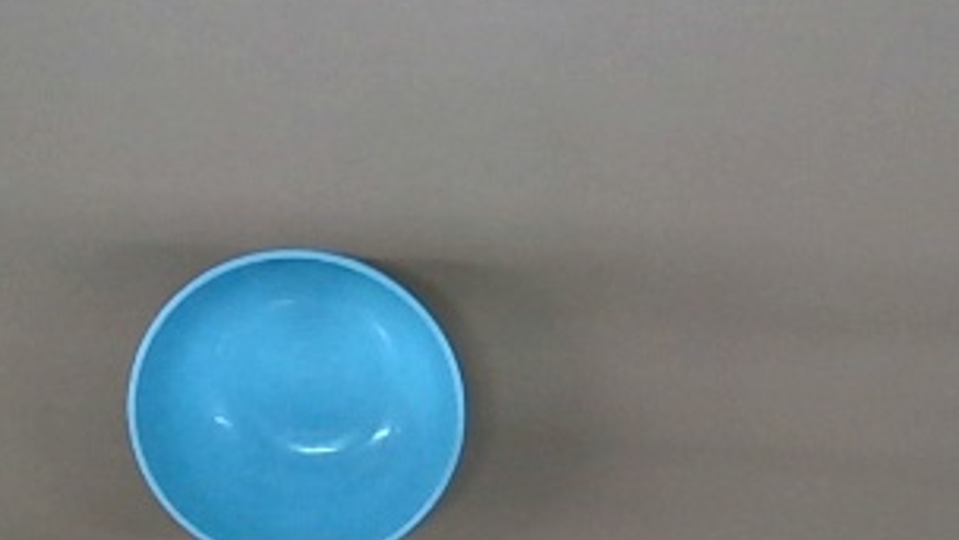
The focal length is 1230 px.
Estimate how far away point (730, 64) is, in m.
0.522
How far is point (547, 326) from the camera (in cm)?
54.1
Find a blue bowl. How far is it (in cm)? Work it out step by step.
Location: (294, 412)
Opposite edges: (127, 410), (465, 410)
Size in pixels = 465 - 127 = 338 px
Real size ≈ 13.9 cm
Distance from the camera = focal length · real size / size in pixels = 1230 · 13.9 / 338 = 50.6 cm
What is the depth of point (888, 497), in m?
0.560
